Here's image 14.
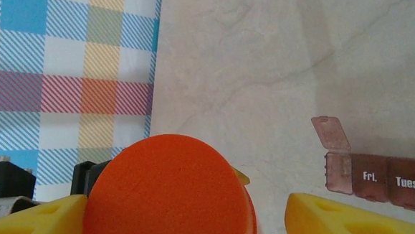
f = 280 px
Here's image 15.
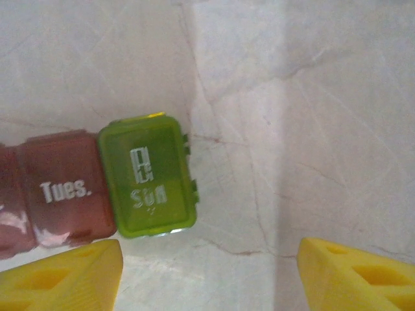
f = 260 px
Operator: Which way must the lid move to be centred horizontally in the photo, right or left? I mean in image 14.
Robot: left
